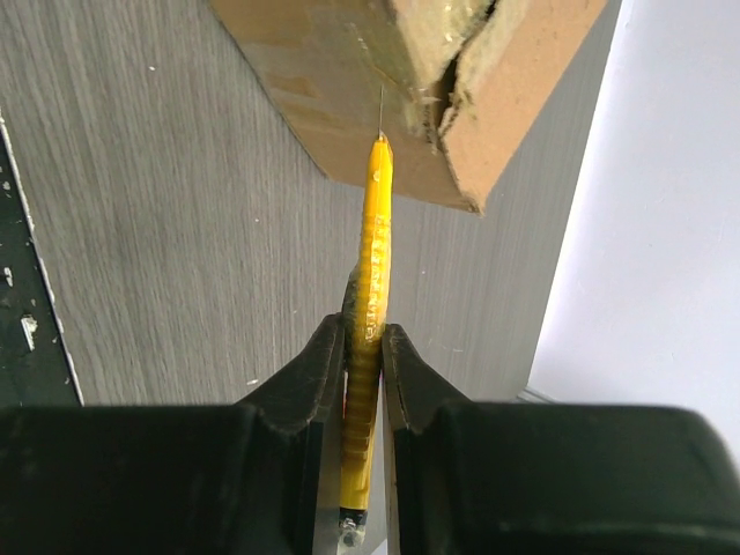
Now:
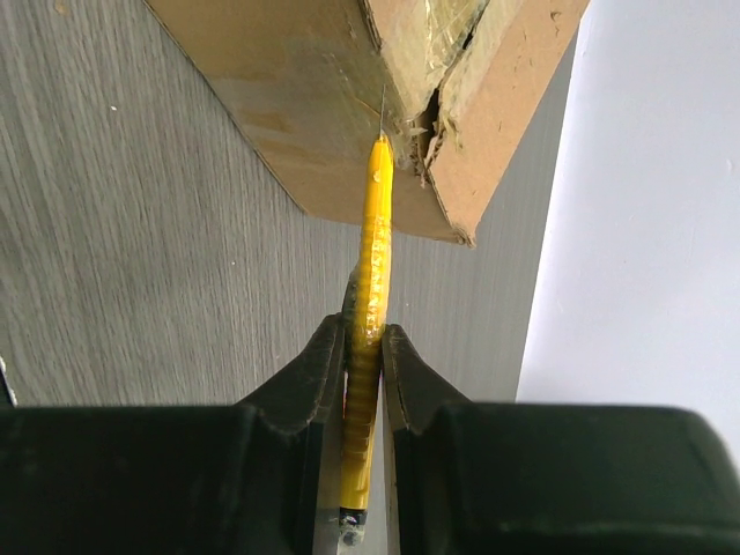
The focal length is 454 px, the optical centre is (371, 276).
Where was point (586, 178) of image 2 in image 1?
[618, 158]
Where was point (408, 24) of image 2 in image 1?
out of view
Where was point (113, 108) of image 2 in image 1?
[152, 68]
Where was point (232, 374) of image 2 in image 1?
[252, 324]
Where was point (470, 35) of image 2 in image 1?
[491, 7]
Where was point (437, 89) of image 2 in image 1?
[454, 60]
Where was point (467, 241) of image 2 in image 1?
[476, 209]
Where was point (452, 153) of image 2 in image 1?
[467, 124]
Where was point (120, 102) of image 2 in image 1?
[158, 63]
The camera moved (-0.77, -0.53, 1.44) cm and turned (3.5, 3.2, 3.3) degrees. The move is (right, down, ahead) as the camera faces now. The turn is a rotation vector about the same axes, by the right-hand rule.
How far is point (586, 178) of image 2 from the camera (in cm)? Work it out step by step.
In image 1: (618, 158)
Lens distortion: small
Without the rotation = (618, 158) rotated by (-3.5, -3.2, -3.3) degrees = (577, 177)
Disparity in x = 577 - 586 = -9 px, too small to triangulate
Depth by eye ≈ 70.0 cm
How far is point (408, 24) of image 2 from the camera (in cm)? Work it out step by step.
In image 1: out of view, so can't triangulate
Depth by eye ≈ 14.9 cm
